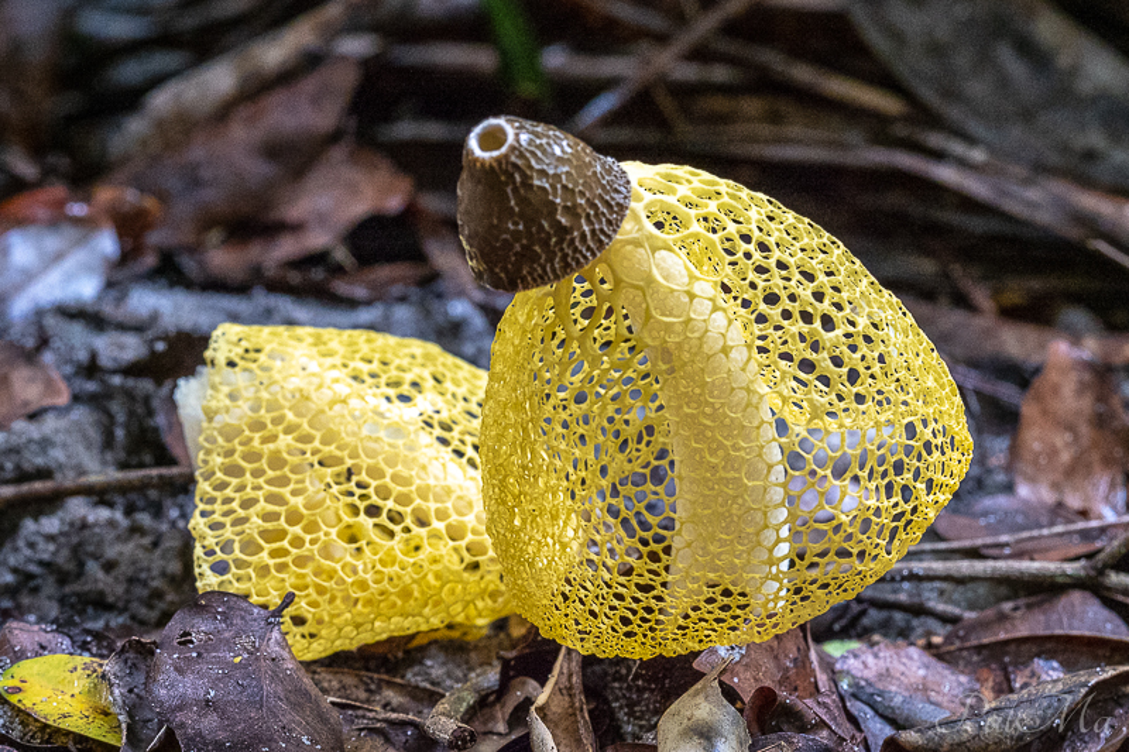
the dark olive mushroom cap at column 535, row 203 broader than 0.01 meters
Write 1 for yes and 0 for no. 1
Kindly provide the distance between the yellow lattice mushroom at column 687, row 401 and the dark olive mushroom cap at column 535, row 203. about 0.050 meters
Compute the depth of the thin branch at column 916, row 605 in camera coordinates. about 0.285 meters
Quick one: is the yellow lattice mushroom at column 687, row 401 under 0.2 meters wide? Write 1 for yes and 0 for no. 1
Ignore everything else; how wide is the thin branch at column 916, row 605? about 0.003 meters
